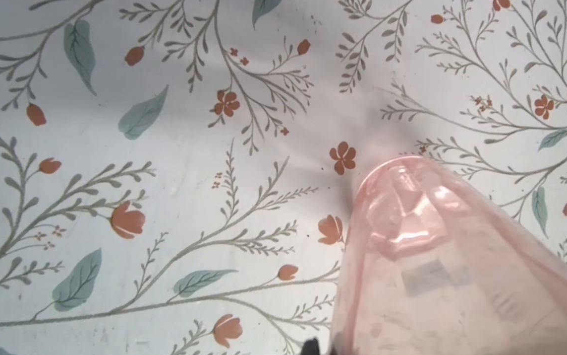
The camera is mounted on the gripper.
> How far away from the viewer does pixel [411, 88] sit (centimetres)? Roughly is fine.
20 cm.
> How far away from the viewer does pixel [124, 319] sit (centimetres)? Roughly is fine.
18 cm.
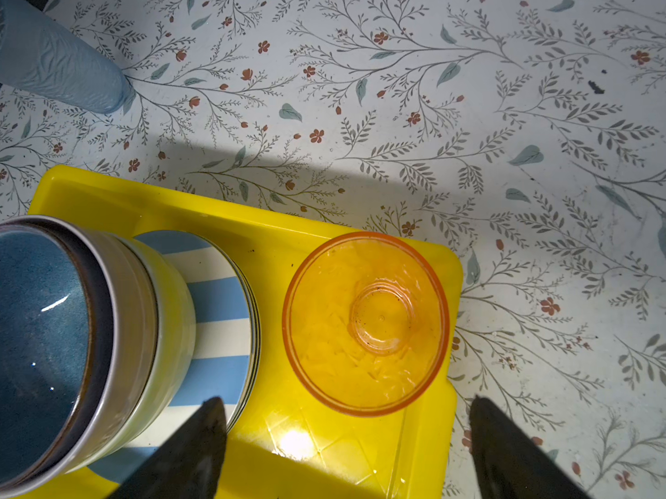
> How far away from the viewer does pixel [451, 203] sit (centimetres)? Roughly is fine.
29 cm.
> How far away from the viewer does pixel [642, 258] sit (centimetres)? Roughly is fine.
25 cm.
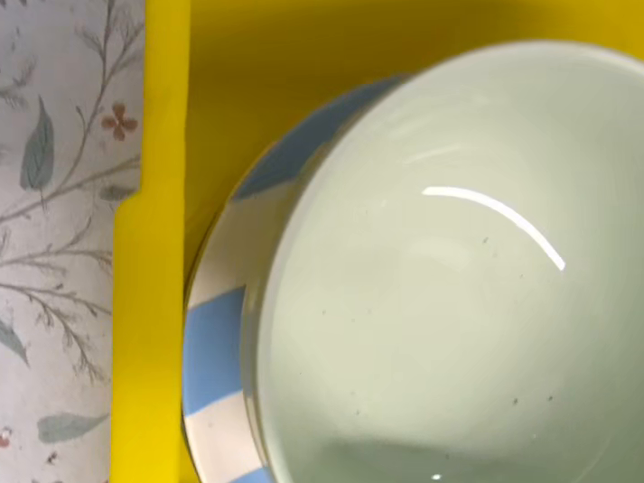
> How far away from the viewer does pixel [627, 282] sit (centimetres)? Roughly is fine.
23 cm.
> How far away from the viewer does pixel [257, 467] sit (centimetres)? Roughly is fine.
22 cm.
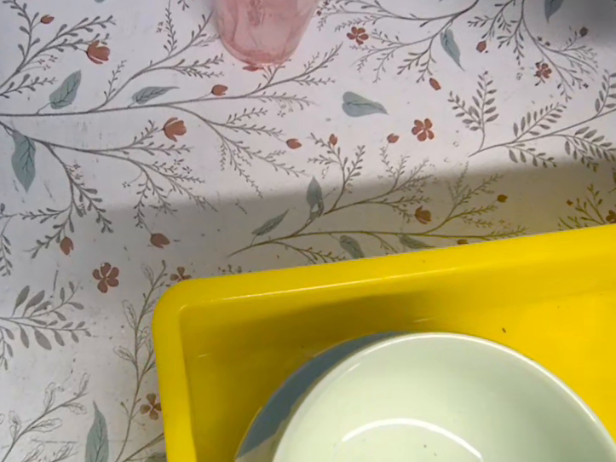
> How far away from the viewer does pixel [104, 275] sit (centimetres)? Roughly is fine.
34 cm.
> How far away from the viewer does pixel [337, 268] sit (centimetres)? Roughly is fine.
27 cm.
